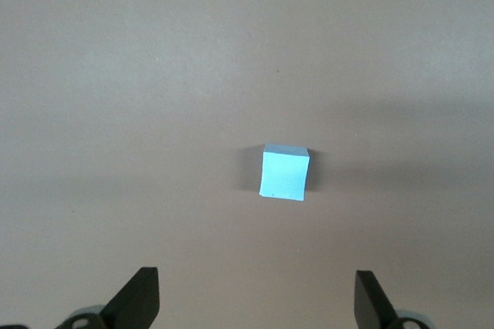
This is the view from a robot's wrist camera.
> Please report the distance between the fingertips and the blue block.
Looks like 271 mm.
